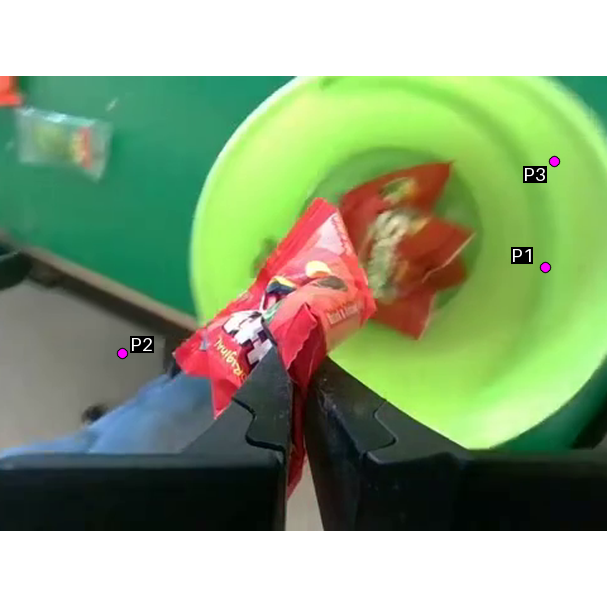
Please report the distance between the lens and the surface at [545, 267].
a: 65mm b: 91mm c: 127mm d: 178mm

d

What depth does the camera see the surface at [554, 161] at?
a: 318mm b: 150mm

b

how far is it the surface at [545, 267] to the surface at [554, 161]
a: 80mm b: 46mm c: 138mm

b

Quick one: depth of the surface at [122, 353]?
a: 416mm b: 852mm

b

